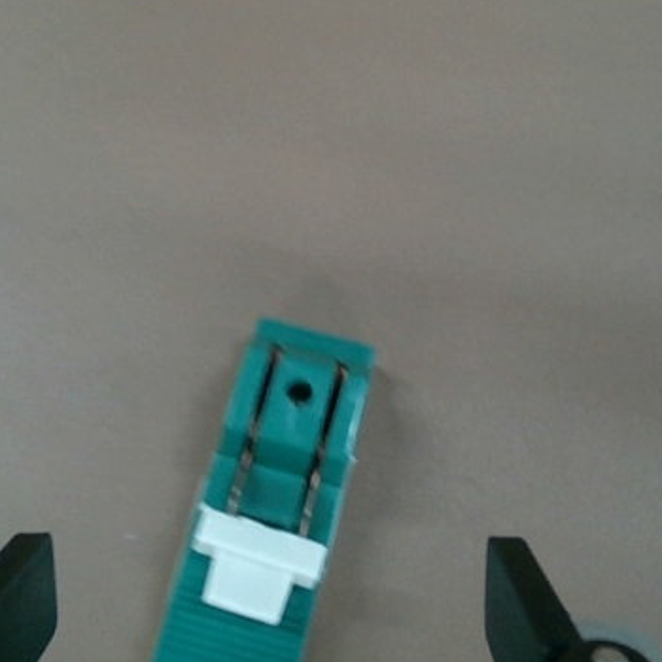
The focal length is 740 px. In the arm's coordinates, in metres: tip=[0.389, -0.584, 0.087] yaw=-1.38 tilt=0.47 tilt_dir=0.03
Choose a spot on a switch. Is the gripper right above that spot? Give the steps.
Switch: at (271, 551)
Where the gripper would land: (268, 581)
Error right in the image ~ 0.001 m
Error up in the image ~ 0.008 m
Image right, in the arm's axes = (cos(yaw), sin(yaw)) = (cos(-1.38), sin(-1.38)) = (0.190, -0.982)
Image up, in the arm's axes = (-sin(yaw), cos(yaw)) = (0.982, 0.190)
Move = error right * image right + error up * image up = 0.001 * (0.190, -0.982) + 0.008 * (0.982, 0.190) = (0.008, 0.001) m
Goal = tip + move = (0.389, -0.584) + (0.008, 0.001) = (0.397, -0.583) m
Distance to move = sqrt(0.008**2 + 0.001**2) = 0.008 m
Lined up (within 0.02 m)? 0.008 < 0.02, so yes
